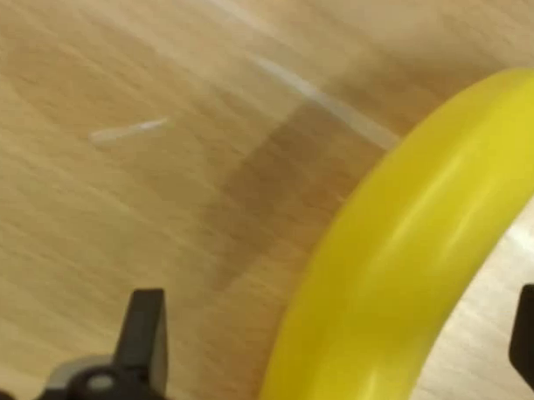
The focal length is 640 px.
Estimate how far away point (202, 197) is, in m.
0.162
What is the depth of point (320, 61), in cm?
15.8
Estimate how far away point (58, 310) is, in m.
0.162
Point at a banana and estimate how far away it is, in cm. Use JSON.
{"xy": [385, 284], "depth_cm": 12.8}
